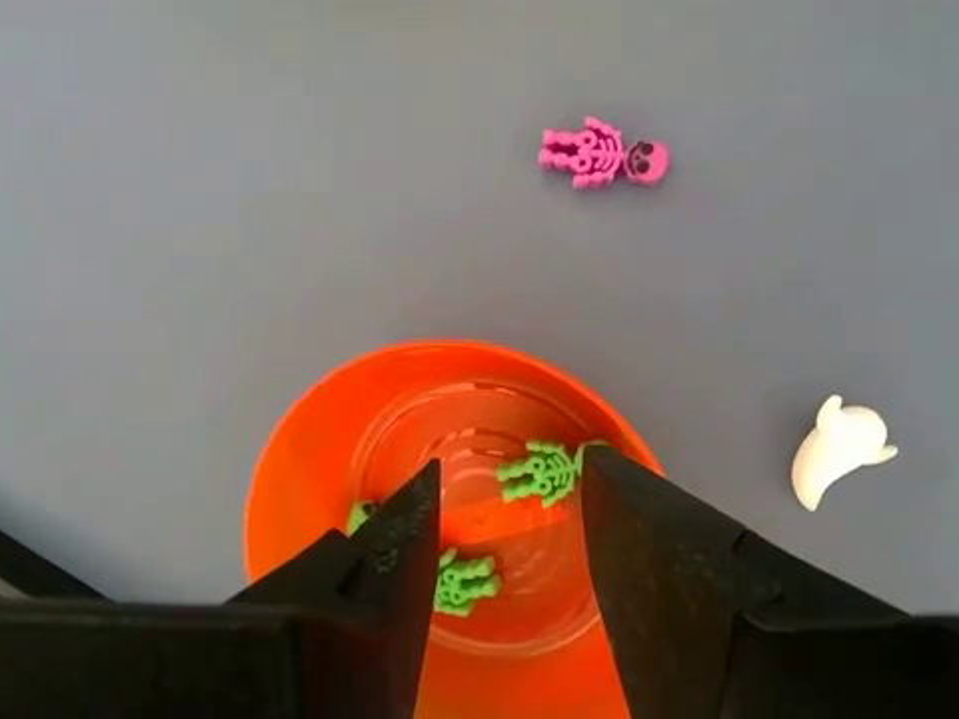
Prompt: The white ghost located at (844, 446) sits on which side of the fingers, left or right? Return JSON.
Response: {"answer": "right"}

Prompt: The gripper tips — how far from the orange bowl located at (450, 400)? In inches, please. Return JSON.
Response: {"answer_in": 3.5}

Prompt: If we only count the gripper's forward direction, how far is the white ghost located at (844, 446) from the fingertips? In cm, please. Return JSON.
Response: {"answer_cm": 5.6}

